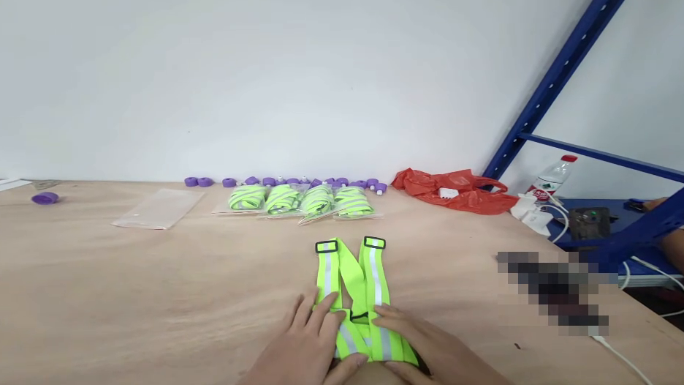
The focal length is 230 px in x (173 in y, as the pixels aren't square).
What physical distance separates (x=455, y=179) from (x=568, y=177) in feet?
1.098

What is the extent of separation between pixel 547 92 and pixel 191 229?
971 mm

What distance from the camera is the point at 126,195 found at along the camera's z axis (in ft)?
1.907

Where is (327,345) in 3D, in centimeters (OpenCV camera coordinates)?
(-1.8, 23.6, 26.5)

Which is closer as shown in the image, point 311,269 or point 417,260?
point 311,269

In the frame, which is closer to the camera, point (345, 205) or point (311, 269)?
point (311, 269)

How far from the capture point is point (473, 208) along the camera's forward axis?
0.665 meters

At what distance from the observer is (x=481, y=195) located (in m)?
0.688

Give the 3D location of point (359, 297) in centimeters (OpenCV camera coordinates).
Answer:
(2.5, 21.7, 35.9)

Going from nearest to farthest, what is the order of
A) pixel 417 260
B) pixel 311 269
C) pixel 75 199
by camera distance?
1. pixel 311 269
2. pixel 417 260
3. pixel 75 199

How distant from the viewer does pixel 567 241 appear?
0.575m

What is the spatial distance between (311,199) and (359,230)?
160 mm

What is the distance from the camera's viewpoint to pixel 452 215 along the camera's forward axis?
628mm

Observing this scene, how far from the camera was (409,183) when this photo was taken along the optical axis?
70.0cm

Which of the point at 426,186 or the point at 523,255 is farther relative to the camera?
the point at 426,186

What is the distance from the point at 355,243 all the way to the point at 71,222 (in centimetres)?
63.1

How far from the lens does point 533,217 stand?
629 mm

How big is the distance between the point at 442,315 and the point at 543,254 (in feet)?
1.106

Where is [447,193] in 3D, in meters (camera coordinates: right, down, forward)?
(0.315, 0.003, 0.704)

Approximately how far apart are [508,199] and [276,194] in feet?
2.186

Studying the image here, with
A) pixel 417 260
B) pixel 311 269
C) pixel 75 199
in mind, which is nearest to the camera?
pixel 311 269

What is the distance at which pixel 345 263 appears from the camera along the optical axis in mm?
418

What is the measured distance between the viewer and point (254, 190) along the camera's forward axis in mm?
601
